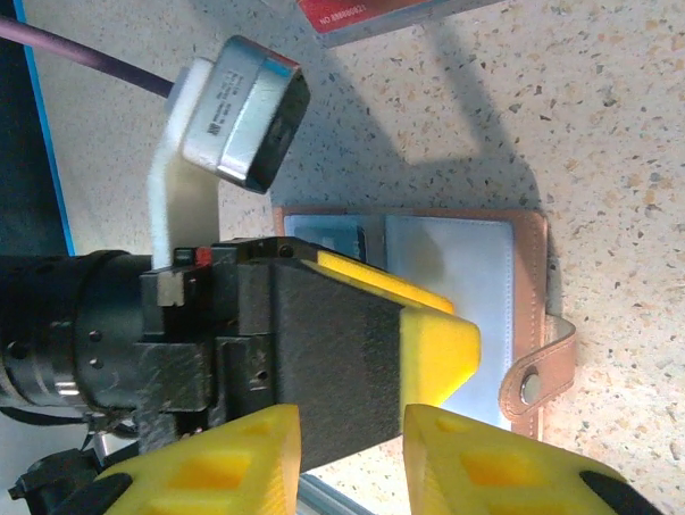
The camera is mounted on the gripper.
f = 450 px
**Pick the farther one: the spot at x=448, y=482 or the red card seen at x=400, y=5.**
the red card seen at x=400, y=5

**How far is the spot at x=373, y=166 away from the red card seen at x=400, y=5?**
7.0 centimetres

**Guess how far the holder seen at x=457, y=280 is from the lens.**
18.6 centimetres

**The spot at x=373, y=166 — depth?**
21.7 centimetres

